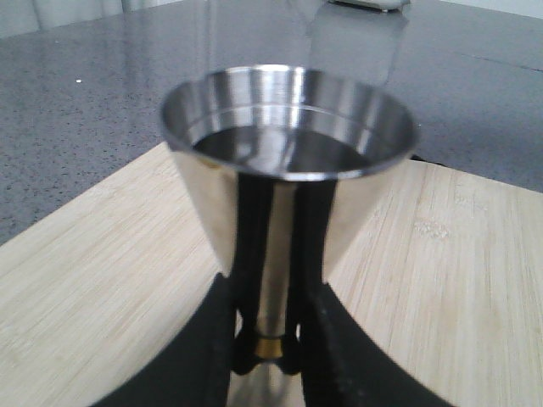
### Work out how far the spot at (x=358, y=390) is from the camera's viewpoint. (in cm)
6.5 centimetres.

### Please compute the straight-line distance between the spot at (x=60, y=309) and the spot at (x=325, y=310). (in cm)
13.1 centimetres.

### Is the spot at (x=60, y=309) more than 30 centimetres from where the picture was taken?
No.

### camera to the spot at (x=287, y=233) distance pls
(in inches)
2.9 inches.

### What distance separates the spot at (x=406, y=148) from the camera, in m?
0.088 metres.

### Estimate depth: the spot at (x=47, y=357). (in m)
0.155 metres.

